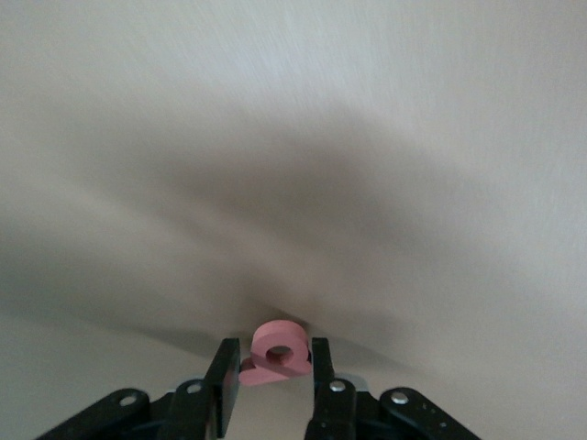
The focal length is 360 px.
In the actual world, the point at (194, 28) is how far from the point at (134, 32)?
roughly 22 mm
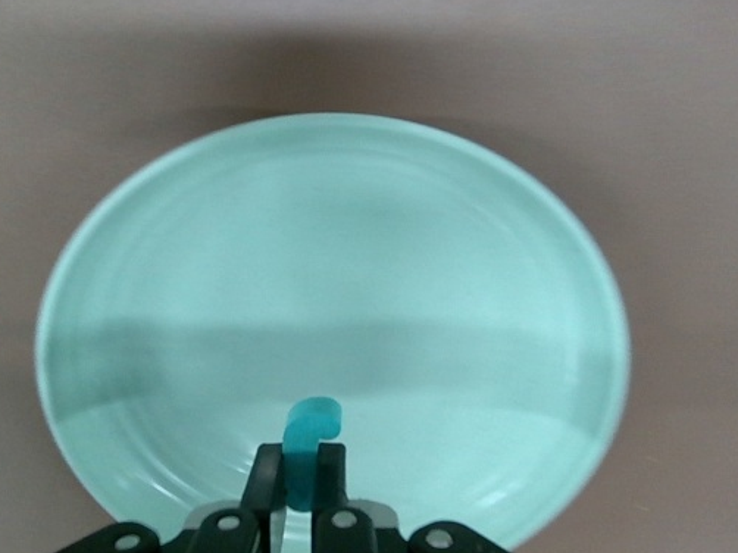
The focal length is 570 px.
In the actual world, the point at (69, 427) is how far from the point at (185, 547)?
roughly 110 mm
